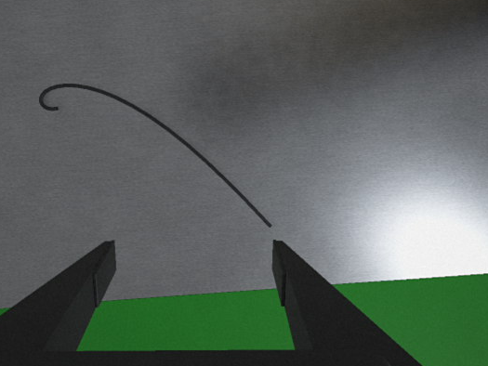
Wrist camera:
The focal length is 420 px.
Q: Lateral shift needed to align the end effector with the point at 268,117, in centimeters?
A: right by 6.2 cm
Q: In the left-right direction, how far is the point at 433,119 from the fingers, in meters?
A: right by 0.239 m
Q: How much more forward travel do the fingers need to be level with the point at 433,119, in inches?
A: around 11.1 in
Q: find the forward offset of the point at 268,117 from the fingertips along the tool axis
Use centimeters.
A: around 28.2 cm
